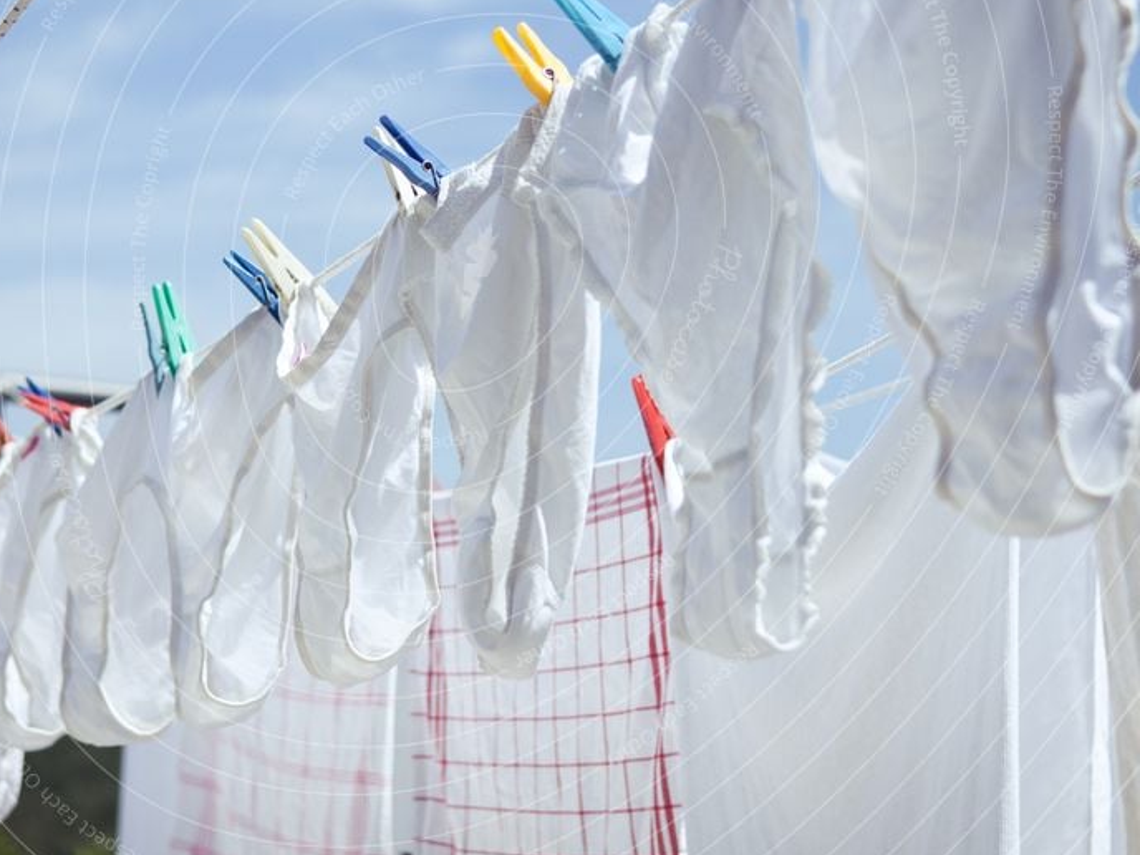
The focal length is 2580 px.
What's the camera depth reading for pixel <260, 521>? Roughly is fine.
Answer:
1.6 m
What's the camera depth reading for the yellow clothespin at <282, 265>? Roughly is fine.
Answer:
1.6 m
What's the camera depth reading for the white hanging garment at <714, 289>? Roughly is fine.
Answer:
1.2 m
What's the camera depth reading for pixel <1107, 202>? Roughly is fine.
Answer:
1.0 m
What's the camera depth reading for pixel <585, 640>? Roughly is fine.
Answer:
1.9 m
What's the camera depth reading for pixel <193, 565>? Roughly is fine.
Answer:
1.6 m
